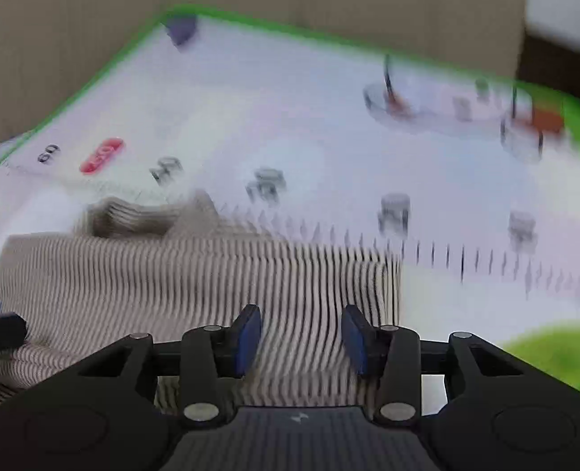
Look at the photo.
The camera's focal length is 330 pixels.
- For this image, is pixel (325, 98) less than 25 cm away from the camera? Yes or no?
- No.
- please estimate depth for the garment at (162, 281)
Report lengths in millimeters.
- Approximately 152 mm.
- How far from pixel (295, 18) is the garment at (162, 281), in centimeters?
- Approximately 37.8 cm.
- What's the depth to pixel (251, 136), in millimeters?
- Approximately 311 mm.
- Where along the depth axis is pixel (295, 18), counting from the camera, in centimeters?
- Approximately 36.8 cm.
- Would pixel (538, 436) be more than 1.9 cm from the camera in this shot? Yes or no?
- Yes.
